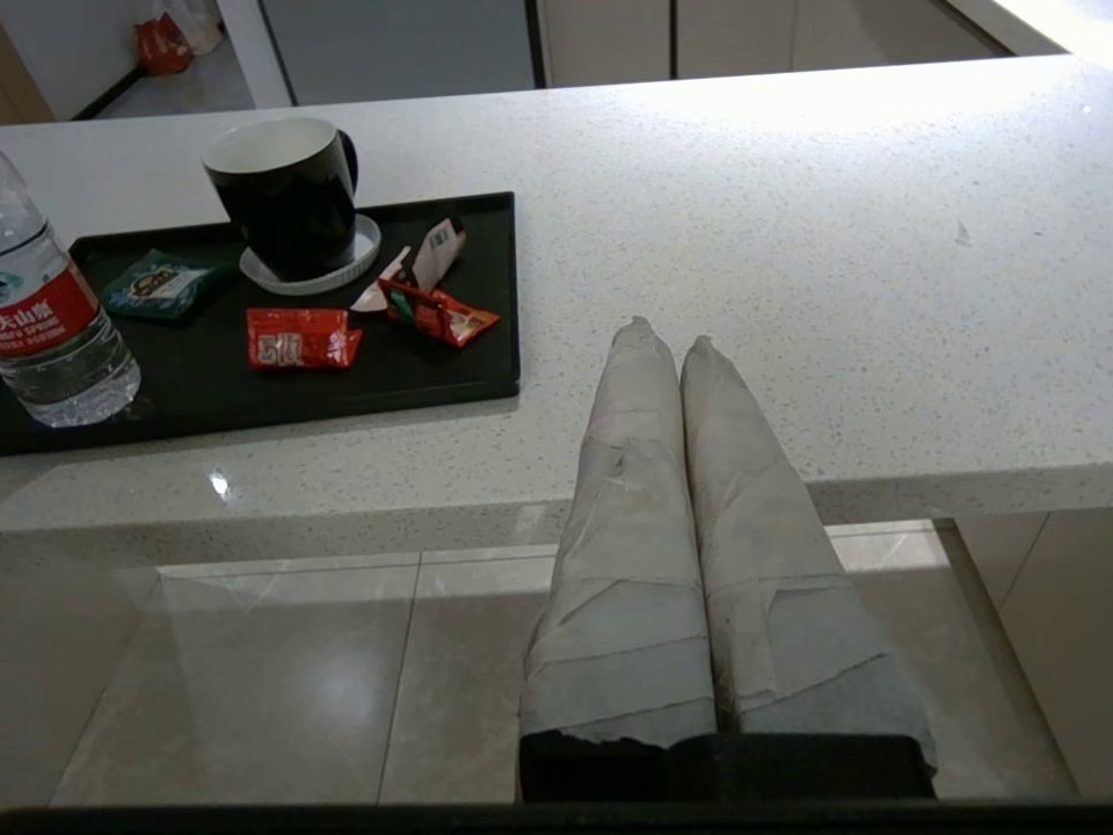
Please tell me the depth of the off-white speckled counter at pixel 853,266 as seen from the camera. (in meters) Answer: 0.522 m
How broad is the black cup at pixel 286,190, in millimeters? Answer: 86 mm
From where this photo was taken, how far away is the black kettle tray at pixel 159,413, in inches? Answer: 17.4 in
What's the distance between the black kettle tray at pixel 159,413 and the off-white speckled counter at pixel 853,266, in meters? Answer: 0.457 m
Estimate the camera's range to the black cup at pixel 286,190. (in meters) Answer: 0.489 m
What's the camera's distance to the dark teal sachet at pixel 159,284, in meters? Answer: 0.522 m
